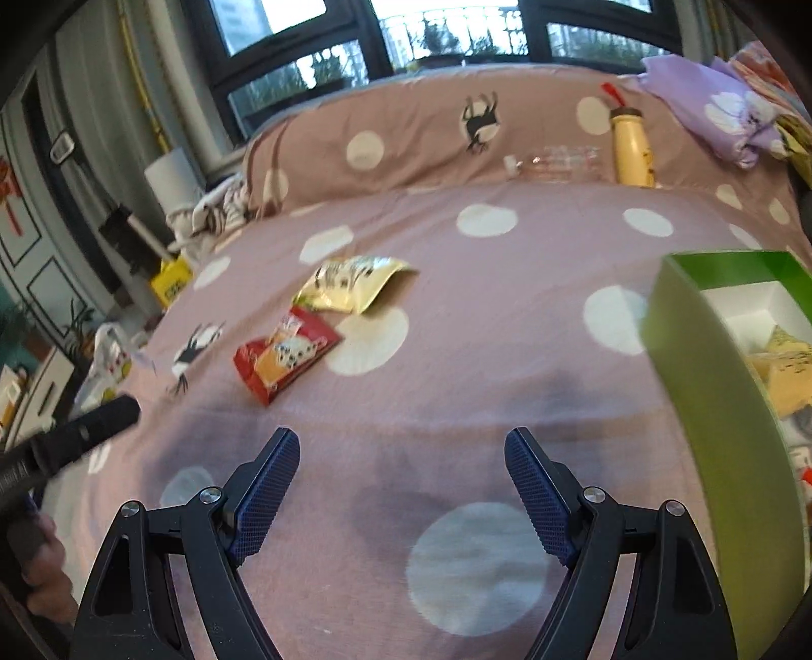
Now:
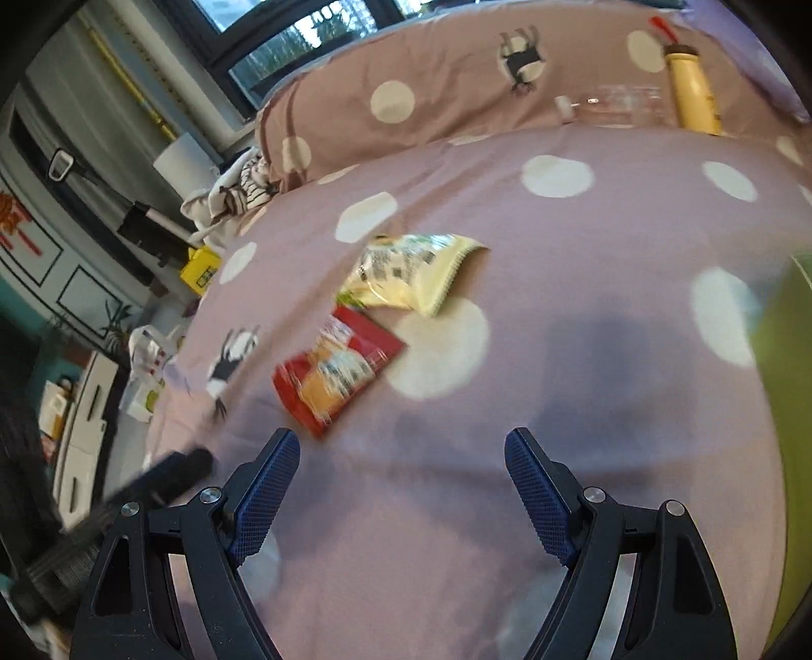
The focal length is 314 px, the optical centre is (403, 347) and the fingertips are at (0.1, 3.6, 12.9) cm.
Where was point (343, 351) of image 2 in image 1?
[294, 337]
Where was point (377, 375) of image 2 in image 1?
[318, 358]
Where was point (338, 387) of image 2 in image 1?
[286, 362]
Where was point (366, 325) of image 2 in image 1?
[314, 321]
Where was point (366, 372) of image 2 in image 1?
[309, 352]
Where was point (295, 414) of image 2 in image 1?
[248, 383]
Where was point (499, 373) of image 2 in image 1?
[415, 358]
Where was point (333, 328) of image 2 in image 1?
[288, 321]
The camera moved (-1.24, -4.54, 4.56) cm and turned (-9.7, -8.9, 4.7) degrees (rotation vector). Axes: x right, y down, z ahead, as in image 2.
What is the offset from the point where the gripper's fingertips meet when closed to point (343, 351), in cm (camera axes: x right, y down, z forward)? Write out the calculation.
In image 1: (294, 337)
Lens distortion: small
Without the rotation = (294, 337) rotated by (9.7, 8.9, -4.7) degrees = (342, 291)
Parallax in y = 291 - 351 = -60 px
Pixels from centre = 291 - 347 = -56 px
Depth = (focal length · move down - pixels from centre · move ahead) / parallax = (314 · (-4.54) - (-56) · 4.56) / (-60) = (-1425.56 - (-255.36)) / (-60) = -1170.2 / (-60) = 19.5 cm
Right of the camera = (x - centre x) · depth / focal length = (343 - 403) · 19.5 / 314 = -3.7 cm
Down from the camera = (y - centre y) · depth / focal length = (351 - 347) · 19.5 / 314 = 0.2 cm
Offset = (right, down, depth) - fingertips = (-3.7, 0.2, 19.5) - (0.1, 3.6, 12.9) = (-3.8, -3.4, 6.6) cm
Between the fingers? no
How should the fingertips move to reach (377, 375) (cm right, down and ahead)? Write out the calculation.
In image 1: (318, 358)
Lens distortion: small
Without the rotation = (318, 358) rotated by (9.7, 8.9, -4.7) degrees = (367, 310)
Parallax in y = 310 - 375 = -65 px
Pixels from centre = 310 - 347 = -37 px
Depth = (focal length · move down - pixels from centre · move ahead) / parallax = (314 · (-4.54) - (-37) · 4.56) / (-65) = (-1425.56 - (-168.72)) / (-65) = -1256.84 / (-65) = 19.3 cm
Right of the camera = (x - centre x) · depth / focal length = (377 - 403) · 19.3 / 314 = -1.6 cm
Down from the camera = (y - centre y) · depth / focal length = (375 - 347) · 19.3 / 314 = 1.7 cm
Offset = (right, down, depth) - fingertips = (-1.6, 1.7, 19.3) - (0.1, 3.6, 12.9) = (-1.7, -1.9, 6.4) cm
Between the fingers? no
